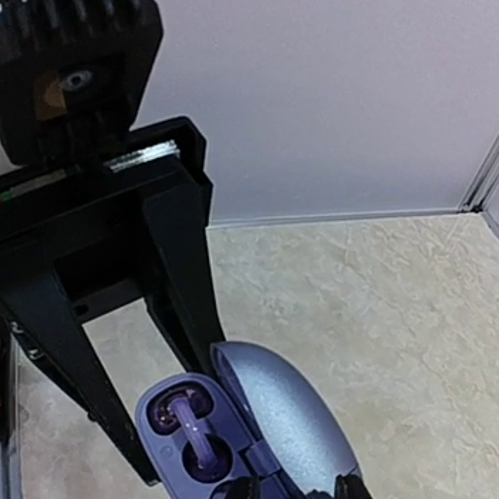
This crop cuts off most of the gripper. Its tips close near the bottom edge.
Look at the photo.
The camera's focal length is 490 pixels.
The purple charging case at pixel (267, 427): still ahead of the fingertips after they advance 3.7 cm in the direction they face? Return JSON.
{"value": false}
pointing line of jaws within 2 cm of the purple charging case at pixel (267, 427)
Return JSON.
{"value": true}
